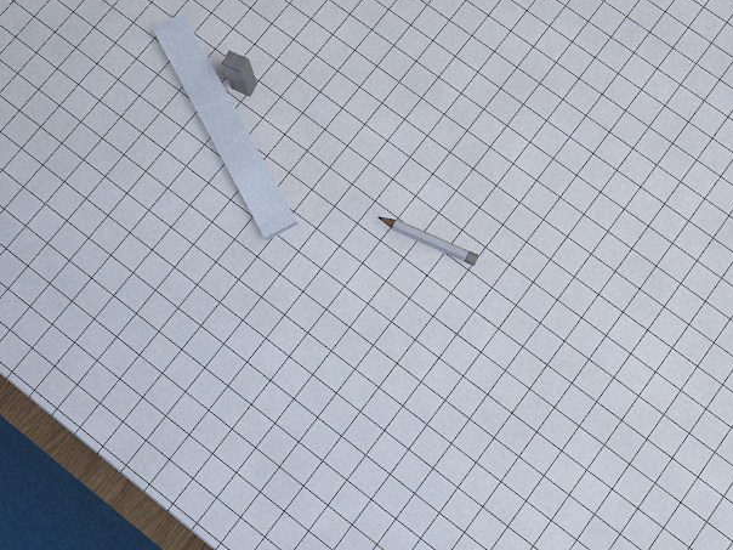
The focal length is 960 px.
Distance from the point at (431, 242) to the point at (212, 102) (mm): 237
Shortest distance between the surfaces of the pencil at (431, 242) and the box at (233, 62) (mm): 166
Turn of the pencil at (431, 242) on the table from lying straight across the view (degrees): 25
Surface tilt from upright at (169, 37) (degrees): 90
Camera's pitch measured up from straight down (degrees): 12
